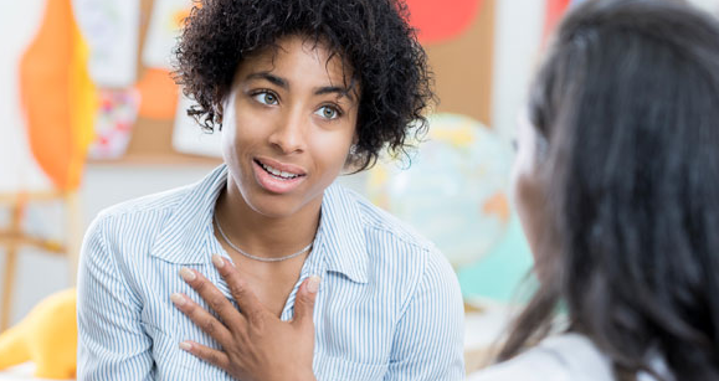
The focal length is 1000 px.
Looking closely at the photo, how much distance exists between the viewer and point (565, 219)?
2.19ft

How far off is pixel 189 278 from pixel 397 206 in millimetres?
1474

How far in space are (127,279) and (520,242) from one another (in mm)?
2140

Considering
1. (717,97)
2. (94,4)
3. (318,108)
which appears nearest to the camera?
(717,97)

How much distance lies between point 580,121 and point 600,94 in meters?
0.02

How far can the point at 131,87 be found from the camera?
3.31 meters

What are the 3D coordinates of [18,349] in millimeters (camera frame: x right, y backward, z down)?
(-580, -1677, 270)

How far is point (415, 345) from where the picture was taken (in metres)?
1.22

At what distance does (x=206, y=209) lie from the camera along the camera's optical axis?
4.08ft

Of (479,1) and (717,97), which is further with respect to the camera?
(479,1)

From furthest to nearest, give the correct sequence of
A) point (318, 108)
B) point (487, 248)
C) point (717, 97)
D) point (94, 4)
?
point (94, 4), point (487, 248), point (318, 108), point (717, 97)

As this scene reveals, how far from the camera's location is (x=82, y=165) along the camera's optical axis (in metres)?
3.01

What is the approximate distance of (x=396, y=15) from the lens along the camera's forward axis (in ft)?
4.06

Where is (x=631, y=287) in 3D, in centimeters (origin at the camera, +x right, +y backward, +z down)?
(18, -66, 6)

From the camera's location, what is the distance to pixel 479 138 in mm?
2722

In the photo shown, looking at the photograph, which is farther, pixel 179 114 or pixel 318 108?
pixel 179 114

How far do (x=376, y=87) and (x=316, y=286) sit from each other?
0.25 m

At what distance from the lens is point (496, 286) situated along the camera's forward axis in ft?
10.5

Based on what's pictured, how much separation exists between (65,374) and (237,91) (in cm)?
72

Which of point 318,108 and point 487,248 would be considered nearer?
point 318,108

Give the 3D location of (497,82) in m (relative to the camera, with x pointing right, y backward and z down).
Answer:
(0.52, -3.77, -0.40)

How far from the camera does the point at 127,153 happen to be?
10.9 feet

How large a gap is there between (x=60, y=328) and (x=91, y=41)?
178cm
